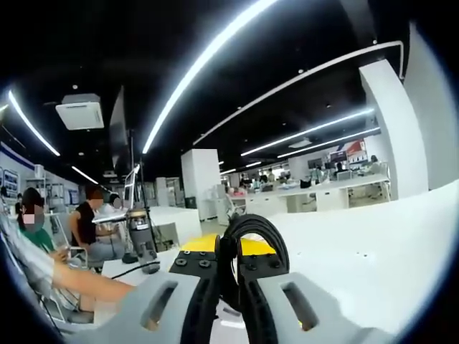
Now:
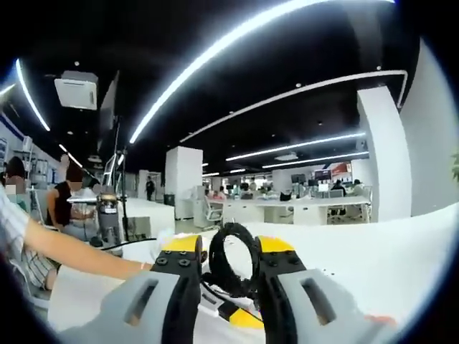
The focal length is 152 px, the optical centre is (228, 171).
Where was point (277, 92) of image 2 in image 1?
[281, 81]
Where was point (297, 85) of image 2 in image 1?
[300, 71]
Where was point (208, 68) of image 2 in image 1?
[208, 68]
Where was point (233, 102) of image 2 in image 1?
[239, 97]
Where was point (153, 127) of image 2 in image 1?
[163, 135]
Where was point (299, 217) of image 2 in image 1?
[322, 202]
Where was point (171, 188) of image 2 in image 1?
[191, 190]
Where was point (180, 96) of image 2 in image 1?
[185, 100]
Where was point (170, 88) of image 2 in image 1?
[174, 94]
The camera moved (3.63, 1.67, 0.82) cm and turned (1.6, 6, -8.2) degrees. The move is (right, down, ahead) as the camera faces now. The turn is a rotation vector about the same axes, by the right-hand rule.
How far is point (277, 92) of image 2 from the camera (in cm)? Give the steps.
Same point in image 1: (281, 81)
Lens distortion: too large to triangulate
Depth ≈ 243.4 cm
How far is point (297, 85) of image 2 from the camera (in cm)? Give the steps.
Same point in image 1: (300, 71)
Lens distortion: too large to triangulate
Depth ≈ 209.7 cm
